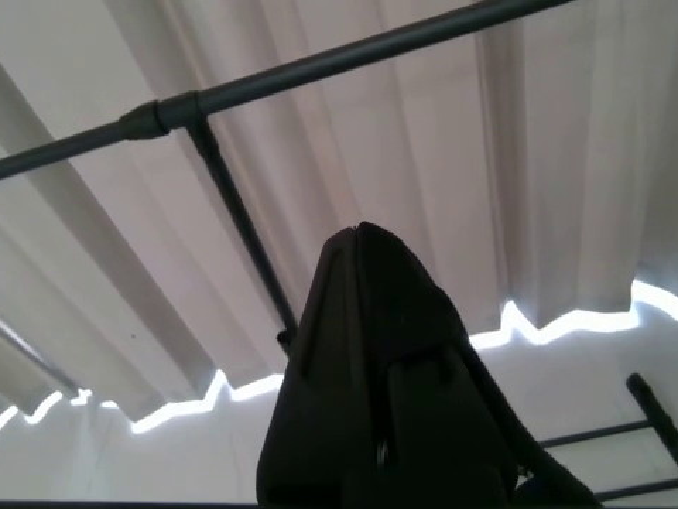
What's the extra depth of pixel 212,344 beyond pixel 622,187?
A) 210 millimeters B) 150 millimeters C) 107 millimeters
A
What's the extra depth of pixel 192,330 beyond pixel 665,79?
A) 88 millimeters B) 350 millimeters C) 44 millimeters D) 175 millimeters
B
What's the extra depth of pixel 55,480 beyond pixel 352,150?
A) 467 millimeters B) 242 millimeters
A
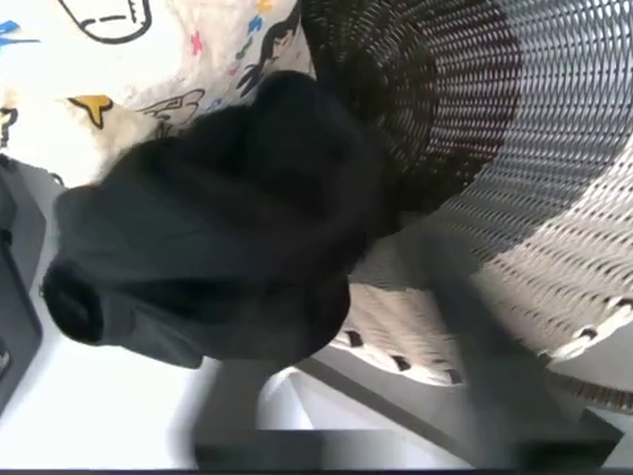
What's the extra depth of pixel 364,107 beyond pixel 629,20?
A) 104 millimeters B) 203 millimeters
B
What's the extra depth of pixel 482,118 beyond pixel 596,21?
A) 152 millimeters B) 71 millimeters
A
What's the extra depth of pixel 598,32 beyond pixel 514,286?
A) 58 millimeters B) 98 millimeters
B
